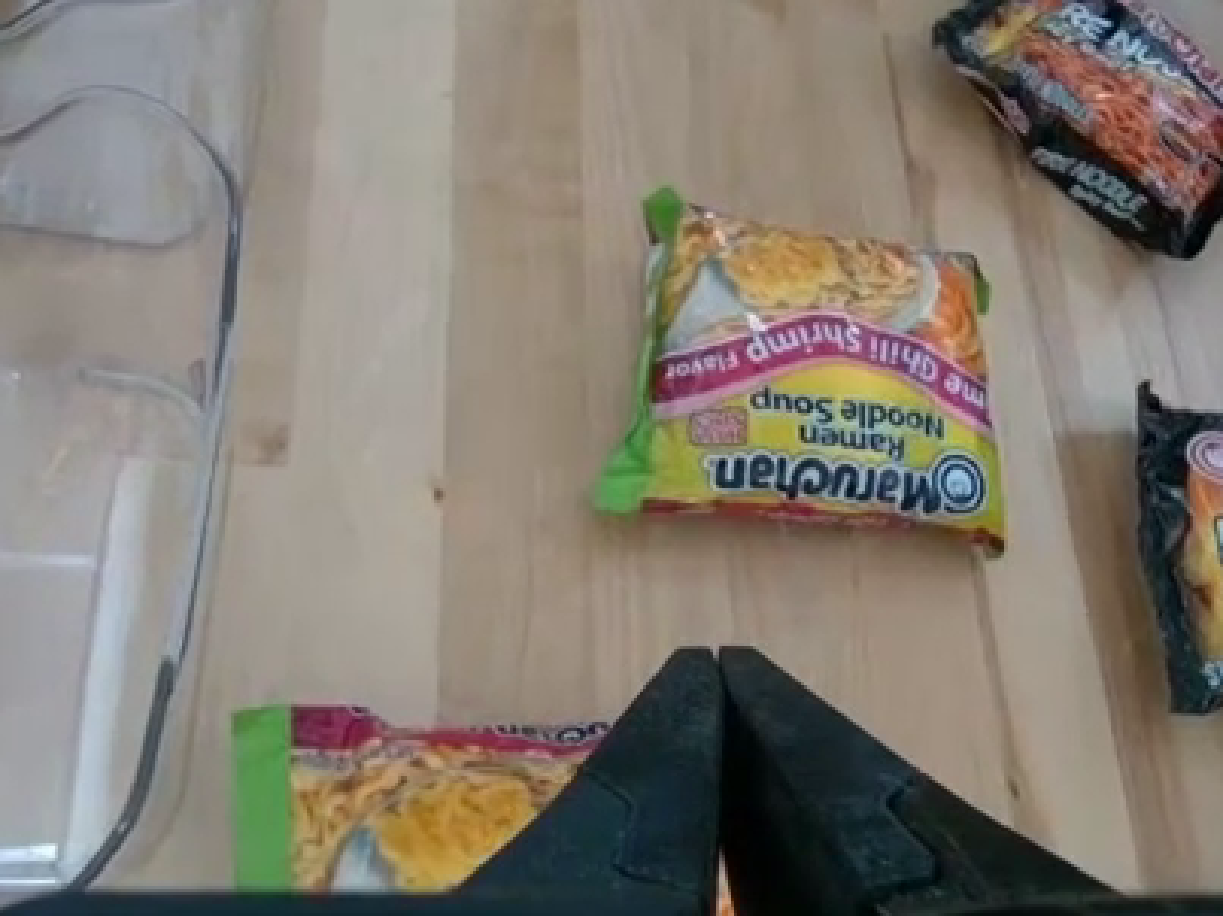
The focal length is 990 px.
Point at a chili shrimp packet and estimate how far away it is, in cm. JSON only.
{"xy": [811, 420], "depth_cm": 31.0}
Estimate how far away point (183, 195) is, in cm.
31.4
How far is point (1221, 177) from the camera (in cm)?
42.5
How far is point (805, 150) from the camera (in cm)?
39.8
